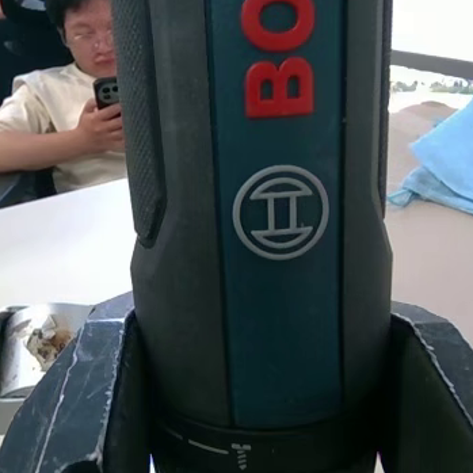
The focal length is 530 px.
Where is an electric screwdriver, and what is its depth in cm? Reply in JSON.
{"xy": [254, 30], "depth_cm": 5.9}
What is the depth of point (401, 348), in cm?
7.5
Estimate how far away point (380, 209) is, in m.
0.068
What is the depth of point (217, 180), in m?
0.063
